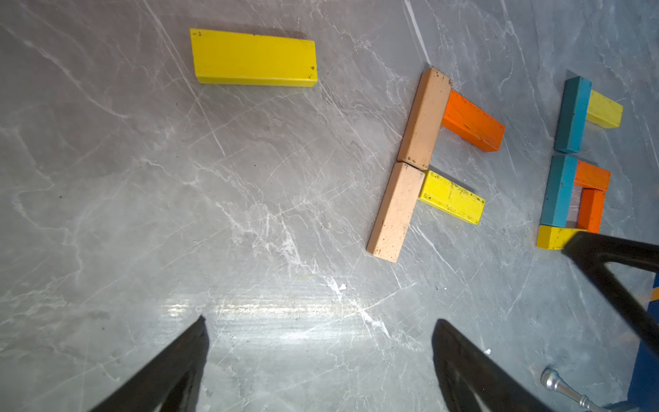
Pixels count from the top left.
The distance from the fingertips to the orange block seen at column 465, row 119 is 9.7 inches.
The forward distance from the fingertips along the approach axis to the yellow block seen at column 234, row 57 is 5.1 inches.
With respect to the fingers, the yellow block seen at column 234, row 57 is located on the left.
Seen from the wrist camera, the yellow block seen at column 234, row 57 sits off the gripper axis vertically, at 3.9 inches up.
